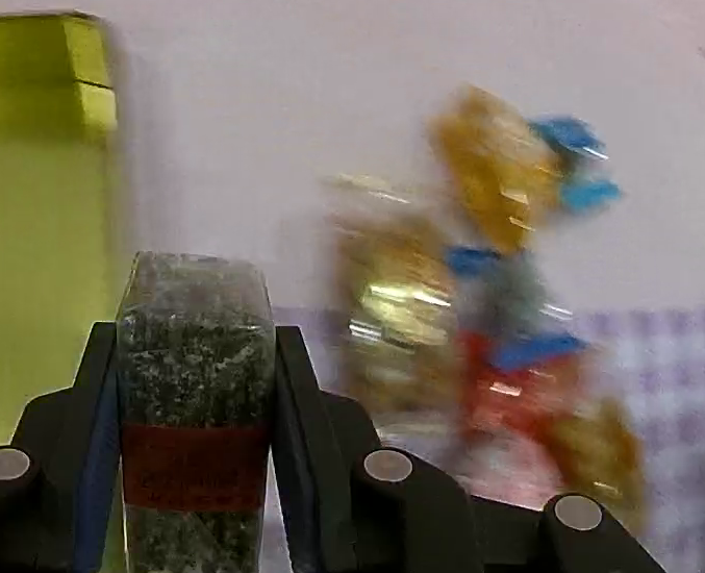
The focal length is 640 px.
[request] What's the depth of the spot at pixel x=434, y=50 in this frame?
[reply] Depth: 12.2 inches.
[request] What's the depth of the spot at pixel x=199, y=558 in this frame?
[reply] Depth: 4.4 inches.
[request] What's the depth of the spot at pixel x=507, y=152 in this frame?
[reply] Depth: 10.2 inches.
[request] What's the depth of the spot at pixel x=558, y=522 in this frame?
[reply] Depth: 3.1 inches.
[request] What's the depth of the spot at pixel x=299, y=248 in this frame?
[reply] Depth: 10.1 inches.
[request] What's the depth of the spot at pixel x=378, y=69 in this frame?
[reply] Depth: 11.6 inches.
